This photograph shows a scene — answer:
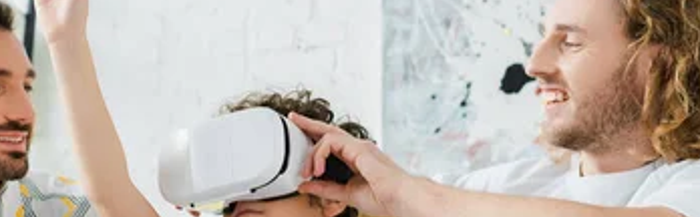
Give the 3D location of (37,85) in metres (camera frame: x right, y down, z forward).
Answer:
(-0.72, -0.05, 2.49)

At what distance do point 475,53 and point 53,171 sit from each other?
97cm

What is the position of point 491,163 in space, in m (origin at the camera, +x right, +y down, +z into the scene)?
(0.28, 0.11, 2.11)

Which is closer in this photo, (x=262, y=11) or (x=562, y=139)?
(x=562, y=139)

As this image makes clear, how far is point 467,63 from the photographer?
220 centimetres

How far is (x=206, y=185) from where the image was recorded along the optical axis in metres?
1.23

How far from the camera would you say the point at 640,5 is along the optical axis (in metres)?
1.34

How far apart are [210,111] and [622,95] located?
3.89ft

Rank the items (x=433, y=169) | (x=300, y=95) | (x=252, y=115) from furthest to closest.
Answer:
(x=433, y=169) → (x=300, y=95) → (x=252, y=115)

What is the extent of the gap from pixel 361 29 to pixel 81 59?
3.60 feet

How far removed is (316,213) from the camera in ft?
4.53

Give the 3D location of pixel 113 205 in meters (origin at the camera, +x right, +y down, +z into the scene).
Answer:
(-0.29, 0.12, 1.31)

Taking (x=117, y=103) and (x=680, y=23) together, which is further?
(x=117, y=103)

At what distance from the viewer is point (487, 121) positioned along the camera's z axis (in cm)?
214

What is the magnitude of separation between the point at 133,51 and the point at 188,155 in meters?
1.25

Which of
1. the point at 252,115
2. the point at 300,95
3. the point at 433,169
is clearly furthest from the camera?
the point at 433,169

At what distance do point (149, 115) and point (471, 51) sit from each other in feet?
2.36

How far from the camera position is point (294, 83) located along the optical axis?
7.52ft

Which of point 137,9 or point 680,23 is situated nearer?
point 680,23

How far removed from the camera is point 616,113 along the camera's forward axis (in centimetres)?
132

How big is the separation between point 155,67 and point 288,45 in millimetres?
317

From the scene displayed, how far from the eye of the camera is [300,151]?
4.13 feet

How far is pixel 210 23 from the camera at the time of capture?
2416 mm
